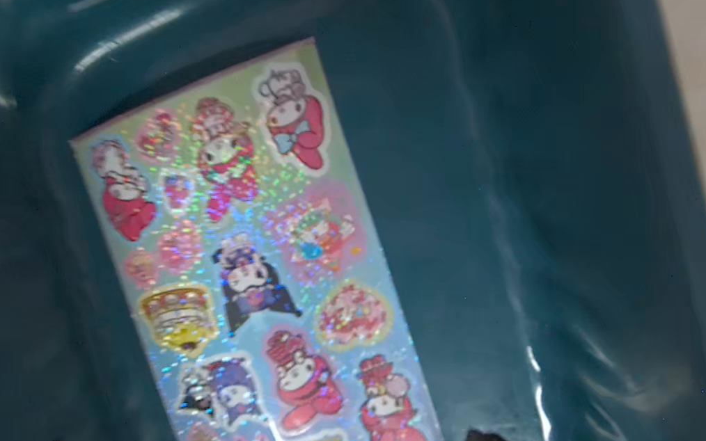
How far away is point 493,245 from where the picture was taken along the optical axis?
143mm

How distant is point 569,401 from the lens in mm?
144

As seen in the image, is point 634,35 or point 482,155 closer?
point 634,35

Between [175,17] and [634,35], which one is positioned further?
[175,17]

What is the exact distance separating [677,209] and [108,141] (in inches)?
5.54

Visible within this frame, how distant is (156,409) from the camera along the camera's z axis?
160mm

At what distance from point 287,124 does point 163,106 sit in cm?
3.9

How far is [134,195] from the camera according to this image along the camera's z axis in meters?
0.14

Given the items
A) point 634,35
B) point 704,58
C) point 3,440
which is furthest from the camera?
point 704,58

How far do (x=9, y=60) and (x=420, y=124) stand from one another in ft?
0.39

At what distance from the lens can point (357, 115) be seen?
13.8 cm

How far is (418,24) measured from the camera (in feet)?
0.43

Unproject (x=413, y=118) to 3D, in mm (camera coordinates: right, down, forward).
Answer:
(16, -28, 138)

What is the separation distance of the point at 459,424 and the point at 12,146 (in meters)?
0.16

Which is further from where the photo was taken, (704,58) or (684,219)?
(704,58)

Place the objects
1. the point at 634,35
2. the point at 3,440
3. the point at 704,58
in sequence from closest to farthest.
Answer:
the point at 634,35 → the point at 3,440 → the point at 704,58

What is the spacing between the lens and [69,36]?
0.12 metres

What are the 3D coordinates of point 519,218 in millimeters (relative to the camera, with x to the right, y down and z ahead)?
(43, -1, 137)

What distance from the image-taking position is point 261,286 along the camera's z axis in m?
0.15

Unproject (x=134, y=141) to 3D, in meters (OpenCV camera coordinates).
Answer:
(-0.070, -0.024, 0.138)

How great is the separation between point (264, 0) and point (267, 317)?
3.54 inches

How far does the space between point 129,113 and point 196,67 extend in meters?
0.03

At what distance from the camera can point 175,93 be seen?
135mm
